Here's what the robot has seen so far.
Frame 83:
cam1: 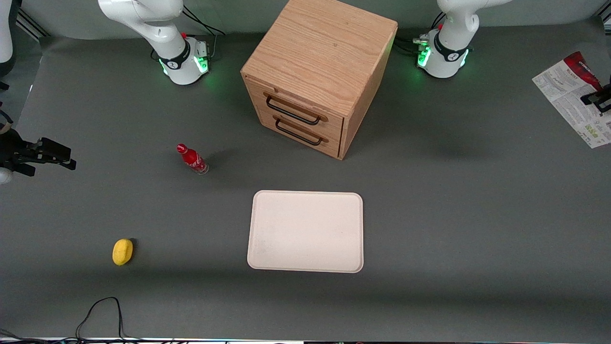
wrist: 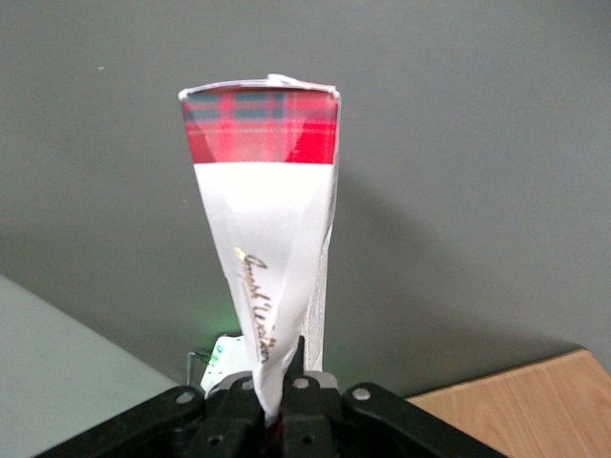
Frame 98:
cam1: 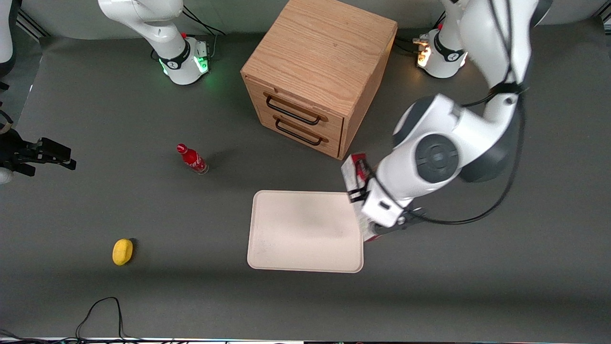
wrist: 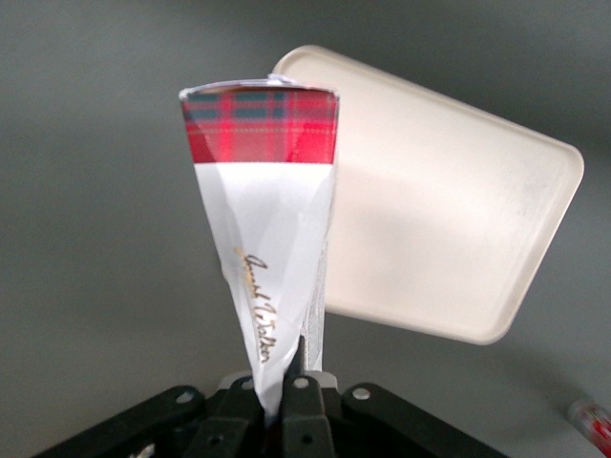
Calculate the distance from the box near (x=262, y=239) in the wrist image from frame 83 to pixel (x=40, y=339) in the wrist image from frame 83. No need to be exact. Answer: 0.87 m
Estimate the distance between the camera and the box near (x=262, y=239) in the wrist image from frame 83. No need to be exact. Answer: 0.10 m
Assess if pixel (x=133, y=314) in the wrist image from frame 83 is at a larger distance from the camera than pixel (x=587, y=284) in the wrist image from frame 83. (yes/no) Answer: Yes
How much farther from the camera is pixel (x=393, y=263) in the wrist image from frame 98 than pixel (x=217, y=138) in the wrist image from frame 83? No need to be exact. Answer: 0.35 m
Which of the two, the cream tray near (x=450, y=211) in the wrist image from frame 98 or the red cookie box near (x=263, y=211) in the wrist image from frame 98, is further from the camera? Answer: The cream tray
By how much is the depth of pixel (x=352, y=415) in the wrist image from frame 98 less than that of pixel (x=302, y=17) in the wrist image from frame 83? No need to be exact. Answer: 0.39 m
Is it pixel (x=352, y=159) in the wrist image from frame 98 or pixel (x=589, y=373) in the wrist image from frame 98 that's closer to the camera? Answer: Pixel (x=352, y=159) in the wrist image from frame 98
